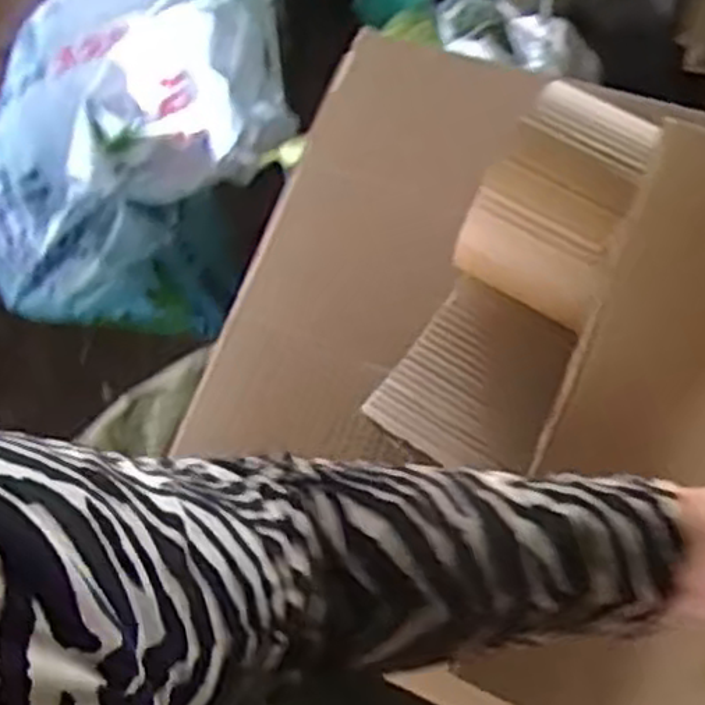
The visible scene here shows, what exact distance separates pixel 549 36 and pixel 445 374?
1.567ft

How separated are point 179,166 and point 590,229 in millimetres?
747

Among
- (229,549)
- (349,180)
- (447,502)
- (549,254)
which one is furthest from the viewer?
(349,180)

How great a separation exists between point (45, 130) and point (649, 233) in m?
0.878

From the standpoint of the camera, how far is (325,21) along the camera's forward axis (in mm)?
1646

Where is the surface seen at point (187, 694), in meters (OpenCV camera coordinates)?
(-0.051, 0.105, 0.294)

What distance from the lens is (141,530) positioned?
291mm

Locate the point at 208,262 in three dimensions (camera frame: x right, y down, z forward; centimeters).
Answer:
(-21.7, -13.5, 142.4)

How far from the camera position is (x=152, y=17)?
1.113m

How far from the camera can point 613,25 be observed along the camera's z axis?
1.130m

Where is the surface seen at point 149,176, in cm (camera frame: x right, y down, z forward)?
(-26.8, -23.3, 124.6)

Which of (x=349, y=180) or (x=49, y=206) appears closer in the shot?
(x=349, y=180)

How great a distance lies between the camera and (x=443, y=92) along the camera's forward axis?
0.822 meters

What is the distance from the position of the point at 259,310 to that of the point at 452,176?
26.2cm

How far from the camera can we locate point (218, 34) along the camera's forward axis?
1.114 metres

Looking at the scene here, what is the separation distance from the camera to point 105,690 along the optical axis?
0.244 meters

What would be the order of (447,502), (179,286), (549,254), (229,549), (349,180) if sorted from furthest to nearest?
(179,286) → (349,180) → (549,254) → (447,502) → (229,549)

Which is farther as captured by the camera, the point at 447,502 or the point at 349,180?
the point at 349,180

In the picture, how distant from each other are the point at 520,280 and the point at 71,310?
2.671 feet

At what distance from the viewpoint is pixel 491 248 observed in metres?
0.658

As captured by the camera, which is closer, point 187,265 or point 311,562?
point 311,562

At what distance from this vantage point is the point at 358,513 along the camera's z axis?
44.1 centimetres

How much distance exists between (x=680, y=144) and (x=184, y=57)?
73.0 cm
